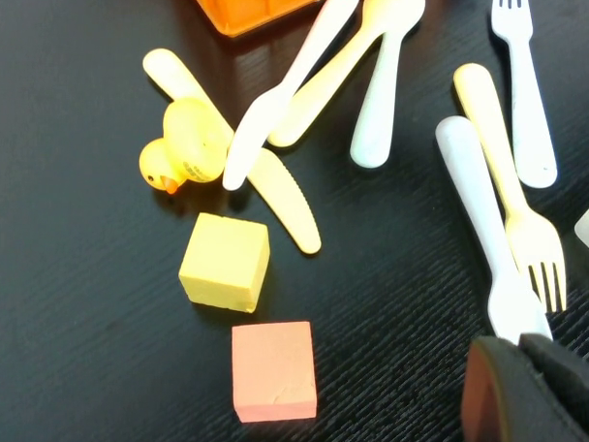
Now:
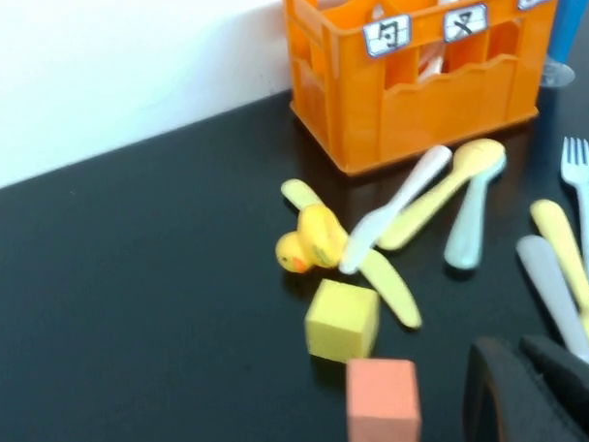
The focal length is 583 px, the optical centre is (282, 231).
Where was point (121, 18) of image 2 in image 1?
out of view
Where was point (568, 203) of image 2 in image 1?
[497, 63]
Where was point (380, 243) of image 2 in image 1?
[272, 140]
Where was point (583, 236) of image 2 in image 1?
[514, 114]
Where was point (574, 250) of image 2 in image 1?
[503, 132]
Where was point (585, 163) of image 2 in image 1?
[520, 5]
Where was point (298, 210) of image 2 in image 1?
[169, 98]
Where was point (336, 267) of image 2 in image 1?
[219, 180]
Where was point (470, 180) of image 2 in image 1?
[382, 38]
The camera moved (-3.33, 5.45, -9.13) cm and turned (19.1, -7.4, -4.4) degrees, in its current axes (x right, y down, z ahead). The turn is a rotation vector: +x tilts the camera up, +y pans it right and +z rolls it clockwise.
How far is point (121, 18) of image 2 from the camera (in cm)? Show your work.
Same point in image 1: out of view, so can't triangulate
Depth ≈ 51.3 cm
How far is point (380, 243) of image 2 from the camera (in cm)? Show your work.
Same point in image 1: (272, 140)
Lens distortion: small
Corrected for the turn = (272, 140) rotated by (-19.1, 7.4, 4.4) degrees = (348, 339)
Parallax in y = 339 − 243 = 96 px
Pixels from centre = 339 − 231 = 108 px
Depth = (focal length × move down − pixels from centre × move ahead) / parallax = (583 × 5.45 − 108 × (-9.13)) / 96 = (3177.35 − (-986.04)) / 96 = 4163.39 / 96 = 43.4 cm
